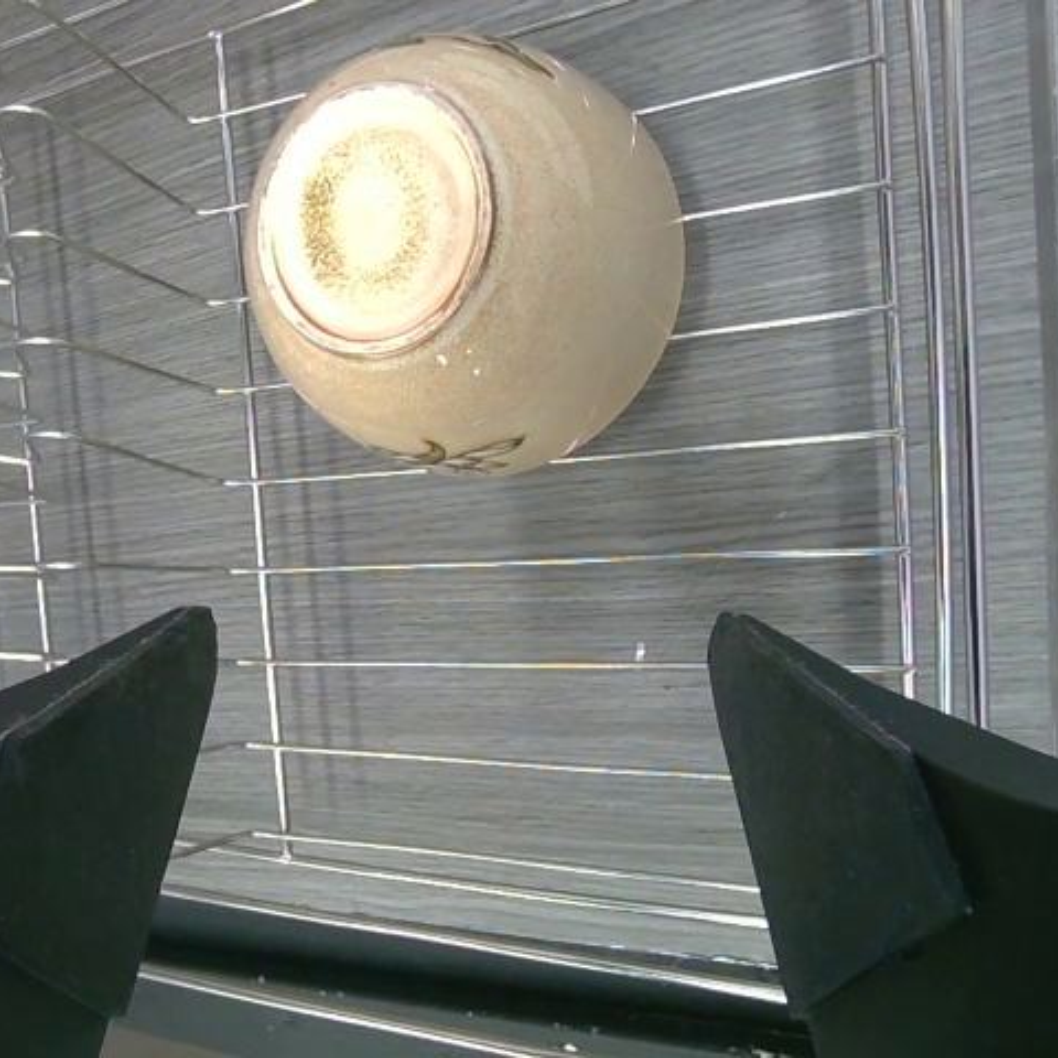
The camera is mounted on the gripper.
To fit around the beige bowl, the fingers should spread 10.6 cm.
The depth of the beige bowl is 18.0 cm.
